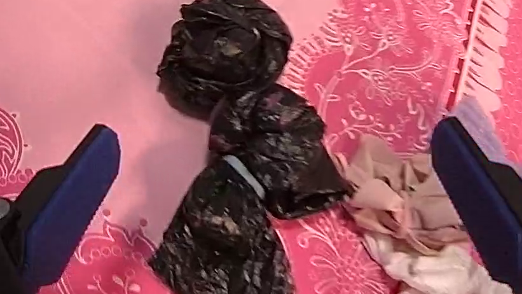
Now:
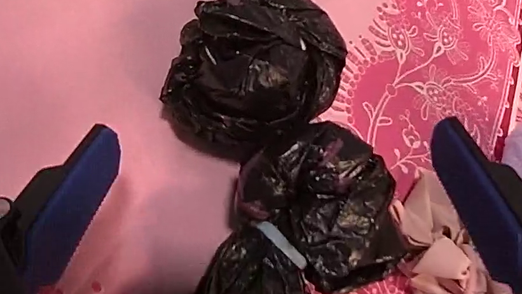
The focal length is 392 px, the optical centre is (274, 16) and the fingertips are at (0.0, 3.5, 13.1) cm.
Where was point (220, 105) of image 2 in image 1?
[196, 70]
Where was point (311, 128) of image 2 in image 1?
[262, 86]
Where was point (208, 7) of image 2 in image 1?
[188, 6]
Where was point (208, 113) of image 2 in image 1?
[189, 78]
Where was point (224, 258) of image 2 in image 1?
[198, 176]
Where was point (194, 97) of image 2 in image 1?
[179, 69]
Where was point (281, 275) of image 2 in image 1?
[241, 191]
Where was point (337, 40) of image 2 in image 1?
[283, 29]
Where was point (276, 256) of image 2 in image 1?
[238, 179]
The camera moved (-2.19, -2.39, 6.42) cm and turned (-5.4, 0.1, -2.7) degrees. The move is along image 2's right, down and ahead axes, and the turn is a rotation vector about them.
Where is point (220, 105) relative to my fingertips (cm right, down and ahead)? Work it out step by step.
Same point in image 1: (196, 70)
Lens distortion: small
With the camera's turn undone = (196, 70) rotated by (5.4, -0.1, 2.7) degrees = (194, 29)
Disparity in y = 29 - 105 = -76 px
Pixels from centre = 29 - 16 = 13 px
Depth = (focal length * move down - pixels from centre * move ahead) / disparity = (392 * (-2.39) - 13 * 6.42) / (-76) = (-936.88 - 83.46) / (-76) = -1020.34 / (-76) = 13.4 cm
Right of the camera = (x - centre x) * depth / focal length = (220 - 274) * 13.4 / 392 = -1.8 cm
Down from the camera = (y - centre y) * depth / focal length = (105 - 16) * 13.4 / 392 = 3.0 cm
Offset = (right, down, depth) - fingertips = (-1.8, 3.0, 13.4) - (0.0, 3.5, 13.1) = (-1.8, -0.5, 0.3) cm
If I closed now, would that point be between the fingertips? yes
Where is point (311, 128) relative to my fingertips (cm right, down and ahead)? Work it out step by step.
Same point in image 1: (262, 86)
Lens distortion: small
With the camera's turn undone = (262, 86) rotated by (5.4, -0.1, 2.7) degrees = (259, 48)
Disparity in y = 48 - 128 = -80 px
Pixels from centre = 48 - 16 = 32 px
Depth = (focal length * move down - pixels from centre * move ahead) / disparity = (392 * (-2.39) - 32 * 6.42) / (-80) = (-936.88 - 205.44) / (-80) = -1142.32 / (-80) = 14.3 cm
Right of the camera ~ 1.4 cm
Down from the camera ~ 4.2 cm
Offset = (right, down, depth) - fingertips = (1.4, 4.2, 14.3) - (0.0, 3.5, 13.1) = (1.4, 0.7, 1.2) cm
If I closed now, would that point be between the fingertips? maybe
